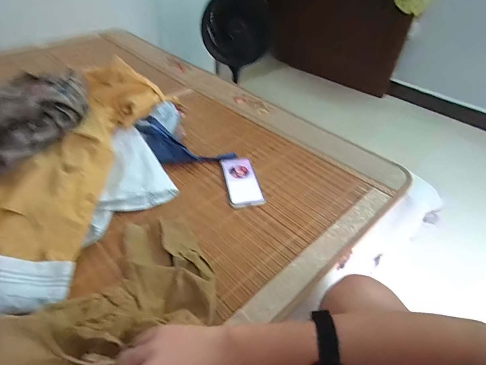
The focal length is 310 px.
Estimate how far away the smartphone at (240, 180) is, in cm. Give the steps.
Opposite edges: (237, 158), (248, 206)
Actual size parallel to the image plane ≈ 11.3 cm
Apparent size = √((248 - 237)² + (206 - 158)²) = 49 px
Distance = focal length × actual size / apparent size = 310 × 11.3 / 49 = 71.5 cm
